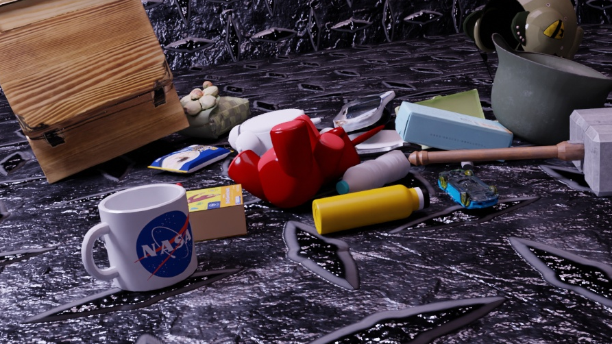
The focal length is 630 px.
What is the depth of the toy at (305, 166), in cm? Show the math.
Opposite edges: (270, 203), (380, 126)
Actual size: about 19.4 cm
Size in the image = sqrt((380 - 270)^2 + (203 - 126)^2) = 134 px
Depth = focal length * actual size / size in the image = 630 * 19.4 / 134 = 91.2 cm
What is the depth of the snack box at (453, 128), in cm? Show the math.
Opposite edges: (395, 119), (511, 144)
Actual size: about 19.0 cm
Size in the image = sqrt((511 - 395)^2 + (144 - 119)^2) = 119 px
Depth = focal length * actual size / size in the image = 630 * 19.0 / 119 = 100.6 cm
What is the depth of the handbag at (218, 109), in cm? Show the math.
Opposite edges: (181, 106), (249, 106)
Actual size: about 14.9 cm
Size in the image = 249 - 181 = 68 px
Depth = focal length * actual size / size in the image = 630 * 14.9 / 68 = 138.0 cm
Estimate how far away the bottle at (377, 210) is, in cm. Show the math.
Opposite edges: (313, 220), (428, 197)
Actual size: about 14.6 cm
Size in the image = sqrt((428 - 313)^2 + (220 - 197)^2) = 117 px
Depth = focal length * actual size / size in the image = 630 * 14.6 / 117 = 78.6 cm
